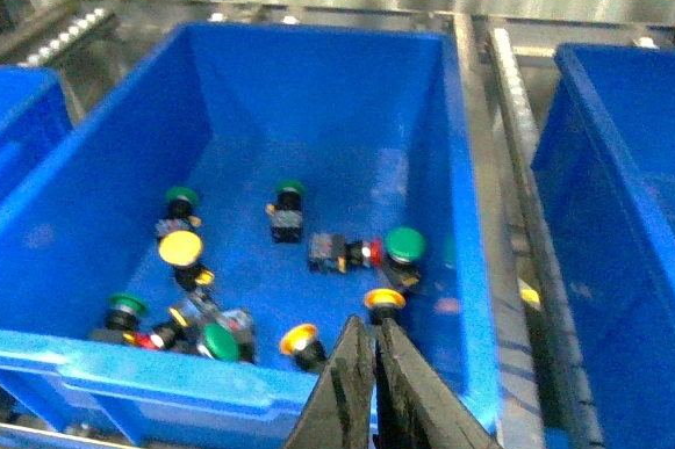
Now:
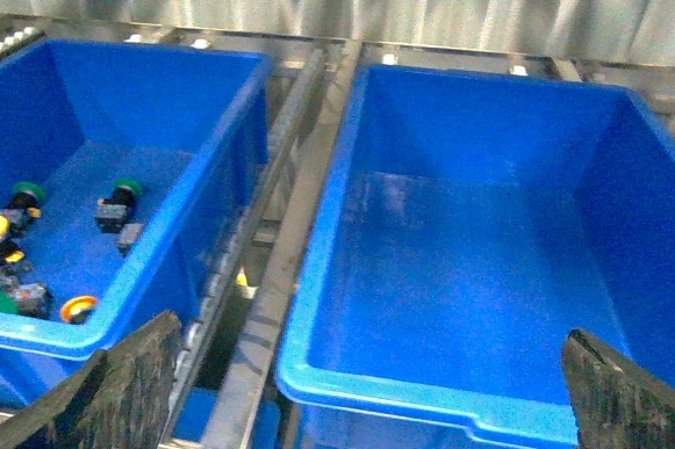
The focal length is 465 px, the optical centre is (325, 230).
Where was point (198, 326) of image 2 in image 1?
hidden
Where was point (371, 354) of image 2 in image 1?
hidden
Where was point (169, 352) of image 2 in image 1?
on the gripper
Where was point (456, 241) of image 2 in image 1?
hidden
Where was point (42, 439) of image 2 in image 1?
on the gripper
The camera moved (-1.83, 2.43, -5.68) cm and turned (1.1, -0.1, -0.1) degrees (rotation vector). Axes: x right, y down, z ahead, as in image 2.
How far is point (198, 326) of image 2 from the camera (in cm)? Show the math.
Same point in image 1: hidden, so can't triangulate
Depth ≈ 46.9 cm
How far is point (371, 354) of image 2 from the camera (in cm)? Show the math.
Same point in image 1: hidden, so can't triangulate
Depth ≈ 48.9 cm
